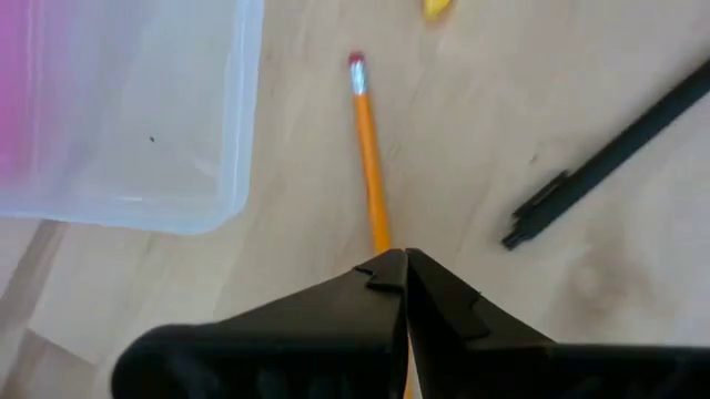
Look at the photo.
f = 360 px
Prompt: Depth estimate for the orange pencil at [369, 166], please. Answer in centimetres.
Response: 17.0

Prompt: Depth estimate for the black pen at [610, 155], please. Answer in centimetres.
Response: 15.7

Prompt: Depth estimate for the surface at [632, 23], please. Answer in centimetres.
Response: 15.9

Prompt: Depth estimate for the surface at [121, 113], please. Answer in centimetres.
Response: 18.6

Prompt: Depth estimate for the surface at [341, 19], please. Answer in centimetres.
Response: 17.5

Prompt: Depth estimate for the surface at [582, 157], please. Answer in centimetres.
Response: 16.2

